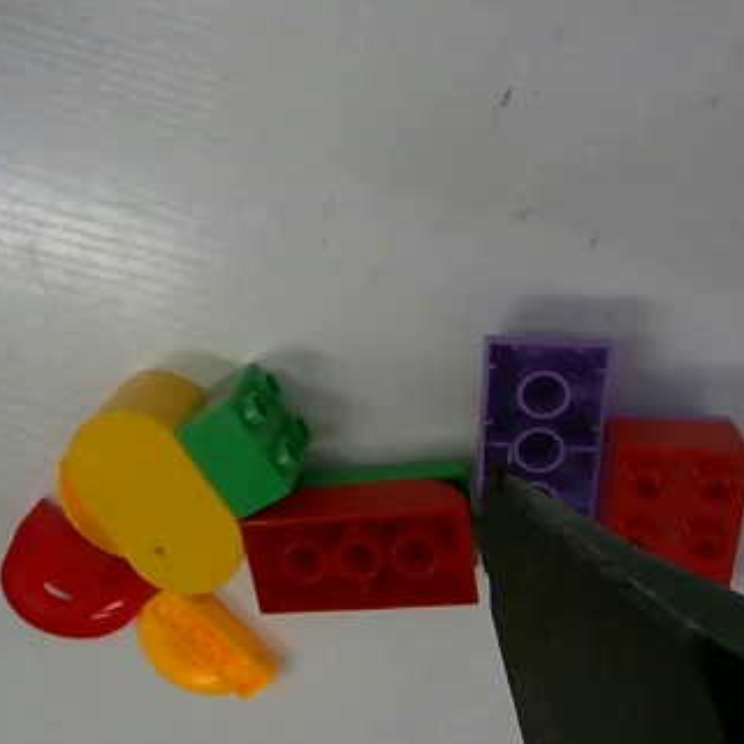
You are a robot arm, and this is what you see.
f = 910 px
> Question for the scene: gripper goes 90 millimeters ahead in its facing direction — is the green brick at pixel (246, 443) still beyond it? Yes or no?
no
> What distance lies between the purple brick at pixel (541, 381) and the tips of the gripper in millimeters?
The straight-line distance between the gripper tips and the purple brick at pixel (541, 381) is 122 millimeters.
> Estimate how far the green brick at pixel (246, 443) sits to the left or right of the gripper tips. I need it in millimeters.
Laterally, the green brick at pixel (246, 443) lies away from the gripper tips by 4 millimeters right.
